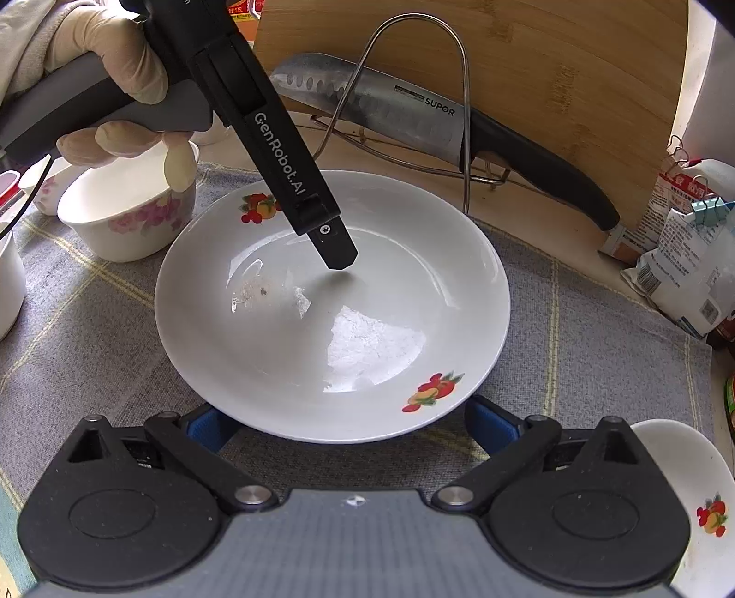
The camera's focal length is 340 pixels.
* **farther of point (444, 256) and point (210, 385):** Point (444, 256).
* **farther of point (319, 193) and point (212, 286):** Point (212, 286).
* **farther of point (205, 250) and point (324, 450):** Point (205, 250).
* **point (242, 378) z distance from camera:** 5.6 inches.
